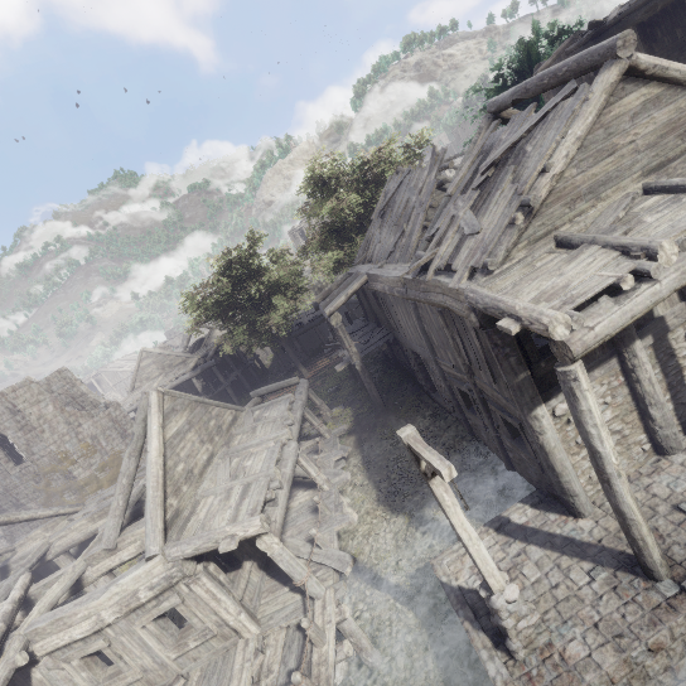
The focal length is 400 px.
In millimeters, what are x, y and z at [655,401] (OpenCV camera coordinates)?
(7029, 1313, 8822)

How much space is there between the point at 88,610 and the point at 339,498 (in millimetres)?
7613

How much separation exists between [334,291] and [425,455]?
46.9 ft

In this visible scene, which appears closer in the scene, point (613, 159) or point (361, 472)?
point (613, 159)

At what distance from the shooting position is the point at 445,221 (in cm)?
1100

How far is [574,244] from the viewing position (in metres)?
7.85

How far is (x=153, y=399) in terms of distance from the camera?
505 inches

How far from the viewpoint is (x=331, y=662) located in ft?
27.2

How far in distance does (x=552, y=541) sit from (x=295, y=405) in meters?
11.0

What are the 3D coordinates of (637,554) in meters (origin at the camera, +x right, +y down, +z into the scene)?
(5.33, 3.81, 7.08)

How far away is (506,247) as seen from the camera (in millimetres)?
8214

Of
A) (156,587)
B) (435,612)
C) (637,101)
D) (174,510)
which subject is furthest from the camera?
(174,510)

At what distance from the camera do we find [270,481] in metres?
11.7

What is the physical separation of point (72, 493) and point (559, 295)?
29.4 meters

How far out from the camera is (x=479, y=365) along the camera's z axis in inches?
394

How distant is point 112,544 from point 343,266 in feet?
63.3

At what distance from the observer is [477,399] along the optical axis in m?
11.2

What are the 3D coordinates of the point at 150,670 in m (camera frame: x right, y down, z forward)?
(-4.87, 8.33, 10.40)

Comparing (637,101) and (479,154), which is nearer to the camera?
(637,101)

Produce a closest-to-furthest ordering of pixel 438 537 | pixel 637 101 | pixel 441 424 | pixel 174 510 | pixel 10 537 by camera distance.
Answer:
pixel 637 101, pixel 174 510, pixel 438 537, pixel 441 424, pixel 10 537

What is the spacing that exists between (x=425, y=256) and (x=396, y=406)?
30.5 ft

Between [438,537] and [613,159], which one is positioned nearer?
[613,159]

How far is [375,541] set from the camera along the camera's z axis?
13.5 m
